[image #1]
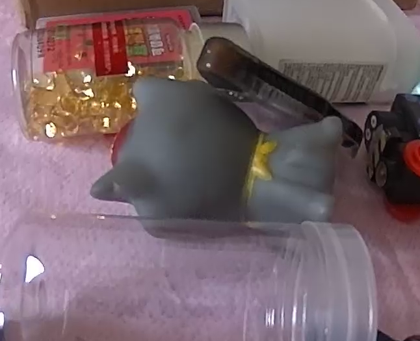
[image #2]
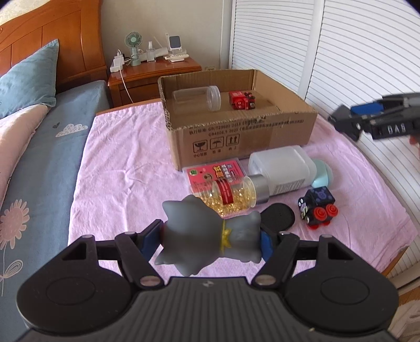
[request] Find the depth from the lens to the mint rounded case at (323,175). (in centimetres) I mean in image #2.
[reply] 26.0 cm from the camera.
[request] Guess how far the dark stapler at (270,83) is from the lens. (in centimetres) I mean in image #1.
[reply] 14.7 cm.
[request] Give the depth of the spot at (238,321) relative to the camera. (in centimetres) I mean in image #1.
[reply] 11.1 cm.
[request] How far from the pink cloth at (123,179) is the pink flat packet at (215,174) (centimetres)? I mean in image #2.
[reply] 14.0 cm or so.
